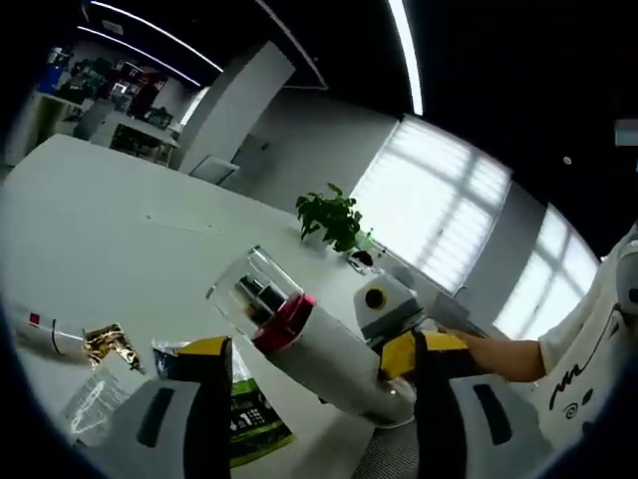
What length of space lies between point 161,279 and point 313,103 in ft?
11.793

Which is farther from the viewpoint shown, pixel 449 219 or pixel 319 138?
pixel 319 138

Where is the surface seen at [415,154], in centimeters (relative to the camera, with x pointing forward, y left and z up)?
(236.6, -116.7, 107.4)

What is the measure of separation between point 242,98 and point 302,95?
4.415 ft

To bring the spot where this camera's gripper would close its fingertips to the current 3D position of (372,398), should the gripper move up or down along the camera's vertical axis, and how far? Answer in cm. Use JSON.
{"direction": "down", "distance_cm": 5.2}

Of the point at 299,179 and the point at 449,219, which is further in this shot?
the point at 299,179

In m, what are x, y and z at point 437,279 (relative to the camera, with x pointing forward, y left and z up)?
(2.147, -1.304, -0.480)

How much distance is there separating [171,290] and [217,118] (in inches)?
106.26

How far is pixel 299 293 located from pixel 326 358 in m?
0.040

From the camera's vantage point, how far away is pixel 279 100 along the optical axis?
3.283 m

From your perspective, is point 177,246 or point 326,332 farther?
point 177,246

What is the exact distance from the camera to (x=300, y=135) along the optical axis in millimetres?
2983

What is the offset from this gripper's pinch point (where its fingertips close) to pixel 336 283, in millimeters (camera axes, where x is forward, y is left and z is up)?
(651, -49, -120)

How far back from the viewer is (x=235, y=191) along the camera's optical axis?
3.293m

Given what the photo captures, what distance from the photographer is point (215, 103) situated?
1968 mm

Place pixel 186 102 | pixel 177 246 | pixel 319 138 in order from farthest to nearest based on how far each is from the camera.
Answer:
pixel 186 102 > pixel 319 138 > pixel 177 246

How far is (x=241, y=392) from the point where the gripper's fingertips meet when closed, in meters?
0.163

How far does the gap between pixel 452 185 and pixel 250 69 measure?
2945mm

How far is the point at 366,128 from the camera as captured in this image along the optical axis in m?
2.628

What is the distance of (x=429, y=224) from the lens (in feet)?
7.374

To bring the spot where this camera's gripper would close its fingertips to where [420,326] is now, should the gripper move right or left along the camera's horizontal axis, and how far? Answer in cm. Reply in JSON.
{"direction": "right", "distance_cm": 8.7}

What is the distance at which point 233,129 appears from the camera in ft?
7.907

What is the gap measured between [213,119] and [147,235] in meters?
2.538

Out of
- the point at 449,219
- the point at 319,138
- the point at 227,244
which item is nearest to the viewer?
the point at 227,244

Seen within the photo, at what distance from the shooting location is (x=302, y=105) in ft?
10.096

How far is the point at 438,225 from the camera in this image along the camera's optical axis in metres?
2.202

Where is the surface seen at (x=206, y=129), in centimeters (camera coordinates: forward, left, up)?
(209.5, 147.6, 137.1)
